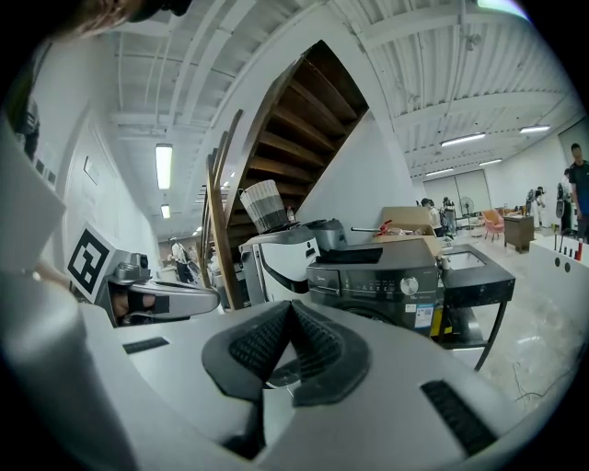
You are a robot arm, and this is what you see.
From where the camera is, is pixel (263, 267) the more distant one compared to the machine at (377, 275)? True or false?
True.

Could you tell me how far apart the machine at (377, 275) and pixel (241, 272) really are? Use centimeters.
Looks like 204.9 centimeters.

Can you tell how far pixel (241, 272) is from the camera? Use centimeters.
I'd estimate 209.1 centimeters.

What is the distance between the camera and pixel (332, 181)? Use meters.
2.011 meters, roughly.

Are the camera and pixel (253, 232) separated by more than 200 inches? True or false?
False.

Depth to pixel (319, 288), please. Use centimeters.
Roughly 69.5 centimeters from the viewpoint.

